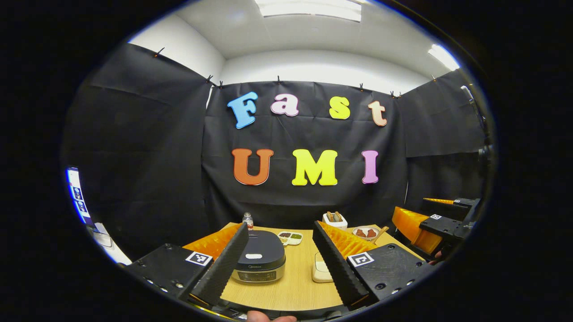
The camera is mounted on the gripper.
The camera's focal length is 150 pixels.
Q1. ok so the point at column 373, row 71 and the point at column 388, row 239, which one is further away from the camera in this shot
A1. The point at column 373, row 71

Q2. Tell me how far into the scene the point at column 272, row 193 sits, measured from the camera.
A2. Roughly 99.8 centimeters

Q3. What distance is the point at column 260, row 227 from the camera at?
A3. Roughly 88.2 centimeters

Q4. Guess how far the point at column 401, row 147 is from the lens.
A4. Roughly 86.9 centimeters

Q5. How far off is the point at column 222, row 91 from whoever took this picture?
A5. Roughly 104.1 centimeters

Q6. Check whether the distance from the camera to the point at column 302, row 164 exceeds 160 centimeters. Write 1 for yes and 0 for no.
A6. 0

